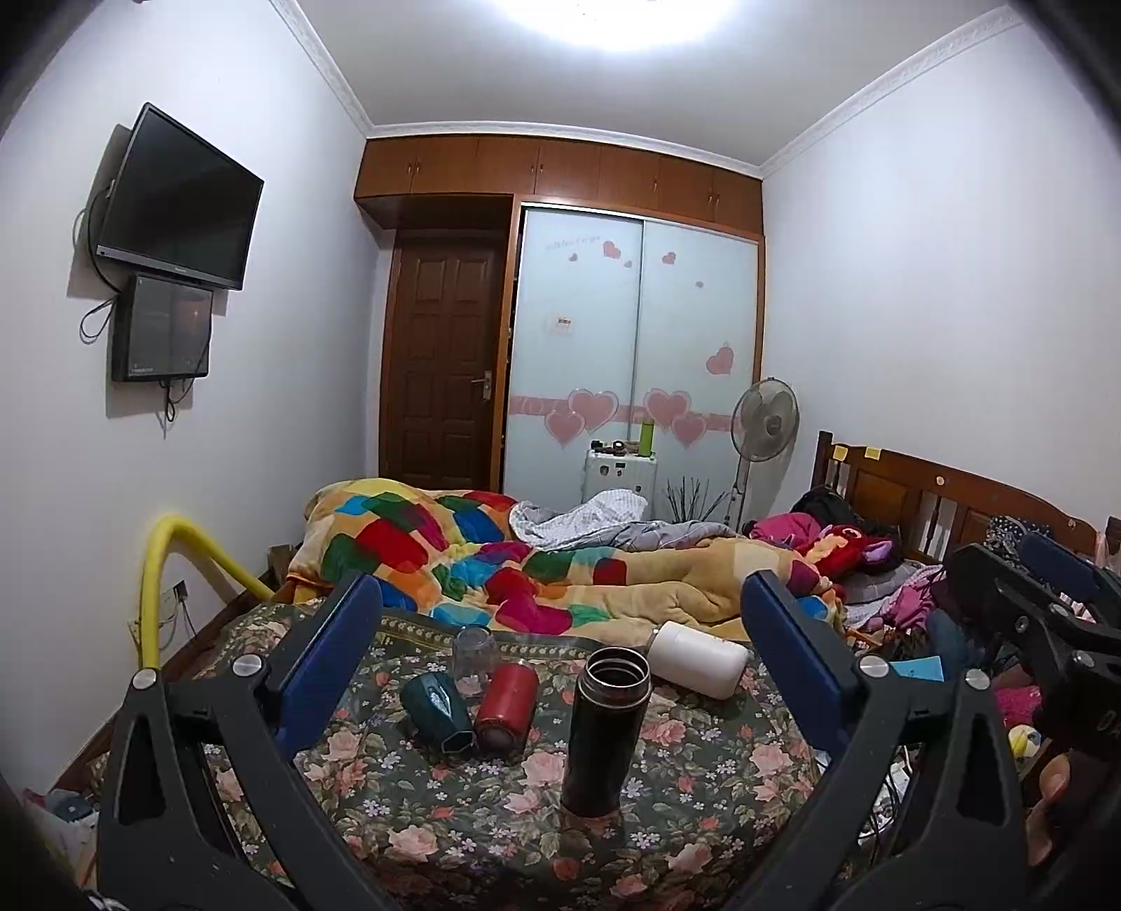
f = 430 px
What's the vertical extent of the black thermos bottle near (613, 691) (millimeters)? ~203 mm
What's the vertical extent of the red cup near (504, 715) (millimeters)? ~64 mm
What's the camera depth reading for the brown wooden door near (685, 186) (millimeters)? ~2218 mm
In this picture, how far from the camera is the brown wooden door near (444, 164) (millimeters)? ~2107 mm
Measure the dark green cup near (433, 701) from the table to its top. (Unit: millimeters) ~73 mm
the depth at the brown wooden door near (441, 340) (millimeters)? ~2898 mm
